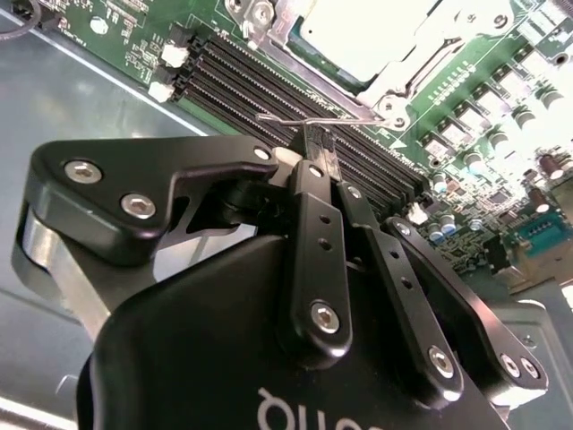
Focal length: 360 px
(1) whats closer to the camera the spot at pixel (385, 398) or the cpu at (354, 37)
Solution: The spot at pixel (385, 398)
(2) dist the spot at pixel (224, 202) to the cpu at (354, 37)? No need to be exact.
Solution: 4in
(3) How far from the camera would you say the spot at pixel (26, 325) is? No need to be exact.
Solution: 4in
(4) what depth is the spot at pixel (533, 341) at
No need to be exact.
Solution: 7in
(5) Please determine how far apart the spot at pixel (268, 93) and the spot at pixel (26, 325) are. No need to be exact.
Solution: 5in
